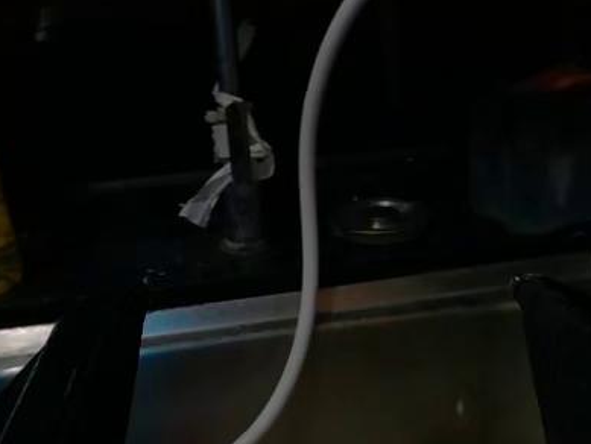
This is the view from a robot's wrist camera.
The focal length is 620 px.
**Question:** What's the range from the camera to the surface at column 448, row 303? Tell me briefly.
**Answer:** Roughly 41.4 centimeters from the viewpoint.

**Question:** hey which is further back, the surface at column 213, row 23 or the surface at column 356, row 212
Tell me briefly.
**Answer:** Probably the surface at column 356, row 212.

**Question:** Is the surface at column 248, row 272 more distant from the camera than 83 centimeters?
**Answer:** no

